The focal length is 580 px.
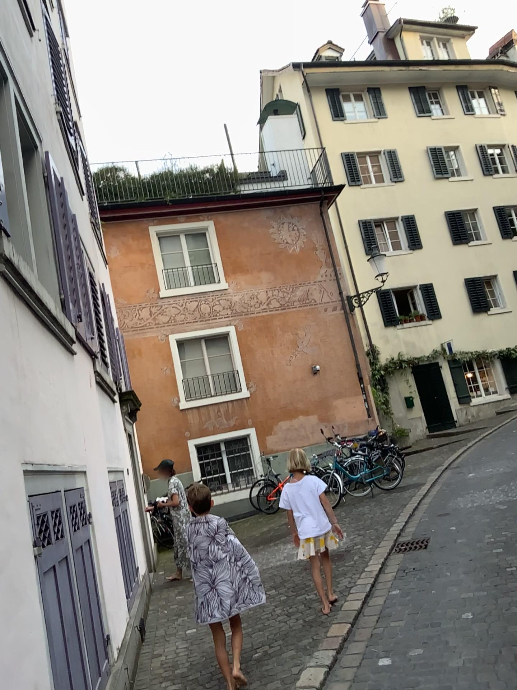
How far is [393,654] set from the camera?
3594mm

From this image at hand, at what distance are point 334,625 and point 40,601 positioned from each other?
2.63 meters

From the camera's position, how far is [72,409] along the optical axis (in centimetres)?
372

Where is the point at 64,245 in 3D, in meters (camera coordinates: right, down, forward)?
(-1.46, -0.73, 4.32)

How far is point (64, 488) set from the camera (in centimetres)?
308

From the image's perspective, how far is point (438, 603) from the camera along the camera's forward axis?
13.8 feet

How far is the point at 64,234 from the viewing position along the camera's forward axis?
14.3ft

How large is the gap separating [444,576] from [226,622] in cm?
205

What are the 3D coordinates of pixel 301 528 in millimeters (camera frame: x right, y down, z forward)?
(343, 1508, 4691)

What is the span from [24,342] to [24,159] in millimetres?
1687

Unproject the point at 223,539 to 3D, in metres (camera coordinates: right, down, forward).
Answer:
(-0.23, 1.25, 3.67)

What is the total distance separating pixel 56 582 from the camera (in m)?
2.63

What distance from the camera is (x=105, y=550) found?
4.30 metres

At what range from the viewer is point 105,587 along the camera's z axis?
403cm

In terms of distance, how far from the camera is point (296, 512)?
4.73 m
